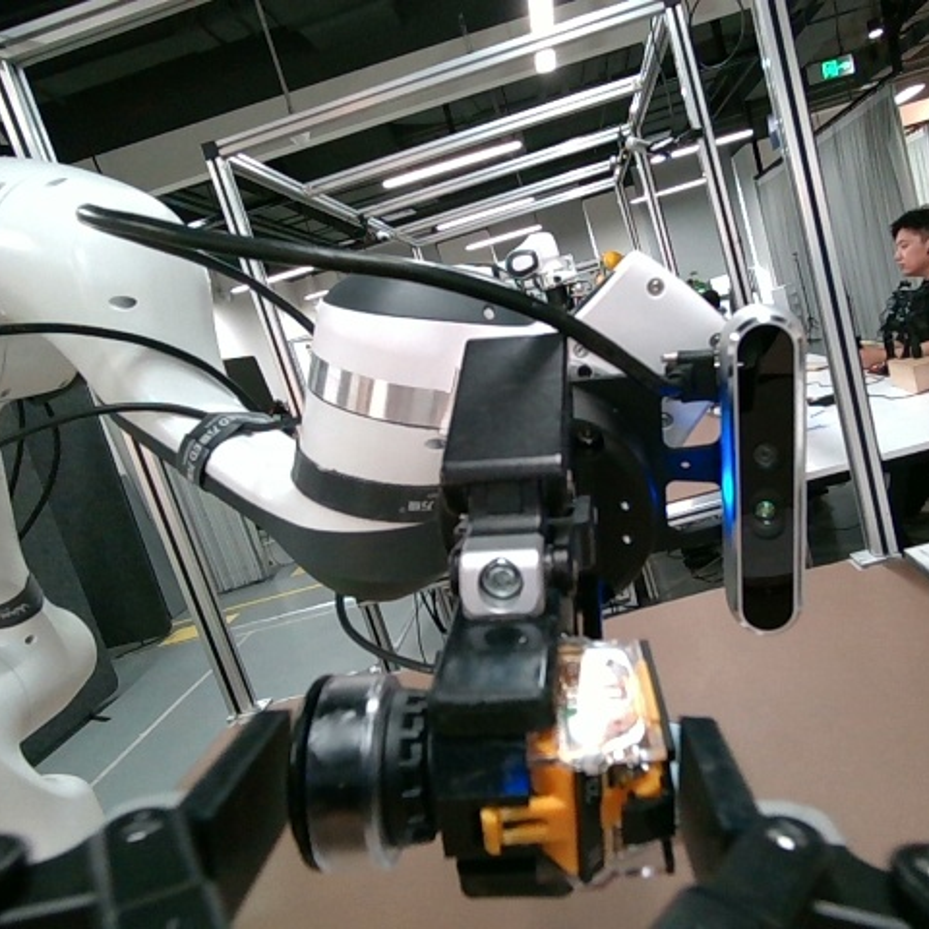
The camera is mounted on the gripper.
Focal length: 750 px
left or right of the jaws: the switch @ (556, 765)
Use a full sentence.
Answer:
From the hand's current position, the switch @ (556, 765) is to the right.
